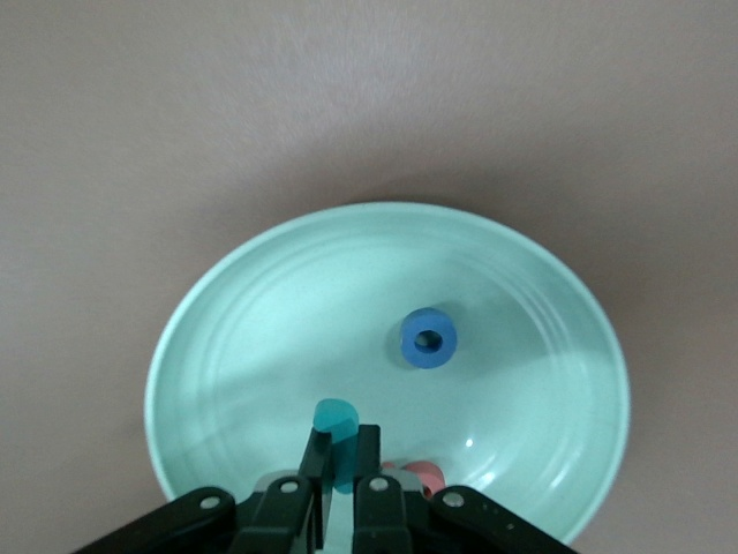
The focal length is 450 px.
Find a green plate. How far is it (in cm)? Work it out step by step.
Pixel: (288, 328)
Edge pixels: (162, 336), (627, 387)
Apparent span = √((627 − 162)² + (387 − 336)²) = 468 px
Physical span ≈ 18.1 cm
Distance from the camera = focal length × physical span ÷ apparent span = 450 × 18.1 ÷ 468 = 17.4 cm
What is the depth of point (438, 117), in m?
0.168
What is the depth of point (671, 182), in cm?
17.7
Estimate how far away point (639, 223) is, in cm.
18.1
